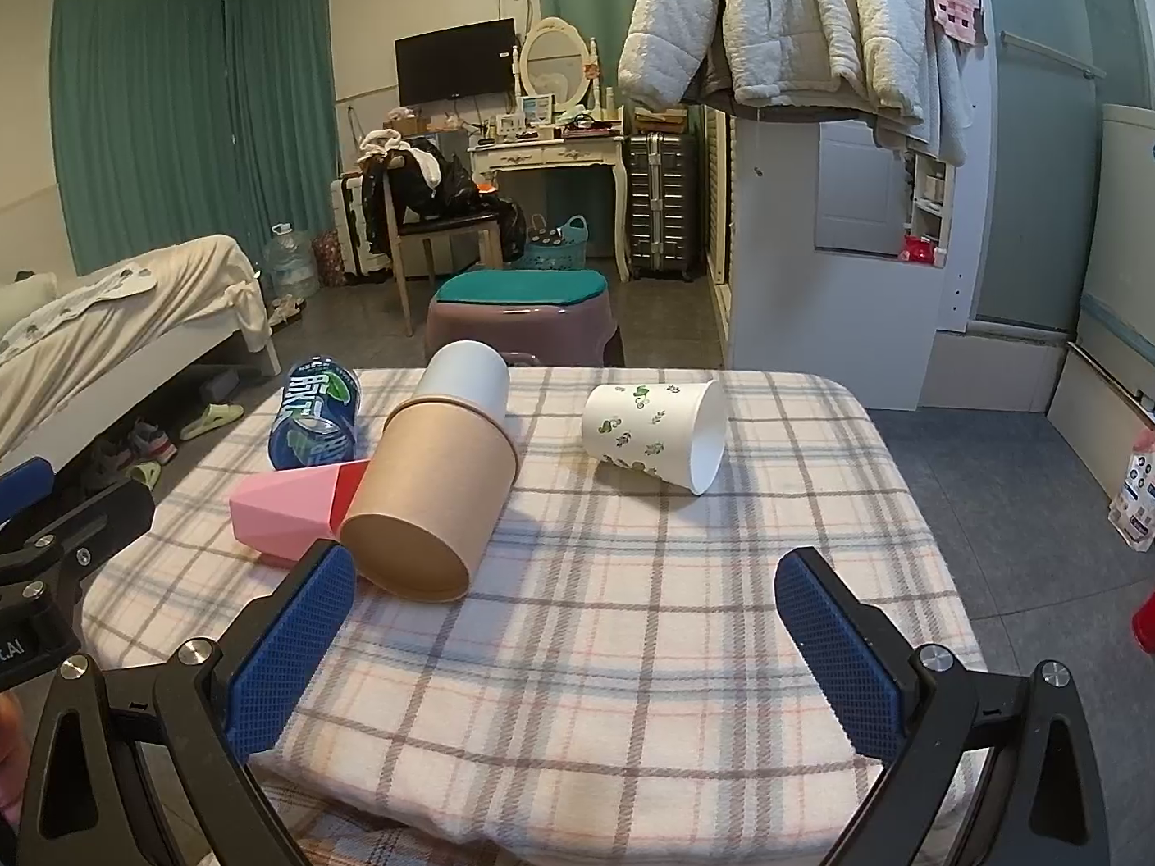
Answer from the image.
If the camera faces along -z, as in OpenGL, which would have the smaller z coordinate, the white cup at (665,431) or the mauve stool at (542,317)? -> the mauve stool
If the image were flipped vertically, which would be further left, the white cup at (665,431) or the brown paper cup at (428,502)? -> the brown paper cup
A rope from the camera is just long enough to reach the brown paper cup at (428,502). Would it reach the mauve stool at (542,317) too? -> no
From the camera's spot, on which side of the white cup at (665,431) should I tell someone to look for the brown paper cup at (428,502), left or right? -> left
